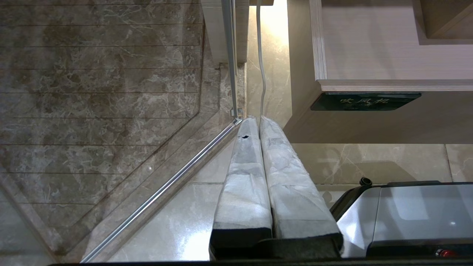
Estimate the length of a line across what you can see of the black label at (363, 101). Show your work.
Real size ~ 10.3 cm
Edges: (314, 101), (411, 101)
Apparent size = 411 - 314 = 97 px
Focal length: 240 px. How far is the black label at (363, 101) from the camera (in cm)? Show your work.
Distance from the camera = focal length * real size / apparent size = 240 * 10.3 / 97 = 25.5 cm
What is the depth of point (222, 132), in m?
0.633
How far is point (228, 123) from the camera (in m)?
0.640
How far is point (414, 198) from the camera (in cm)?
40.5
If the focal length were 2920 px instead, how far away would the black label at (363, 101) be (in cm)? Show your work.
Distance from the camera = focal length * real size / apparent size = 2920 * 10.3 / 97 = 310.1 cm
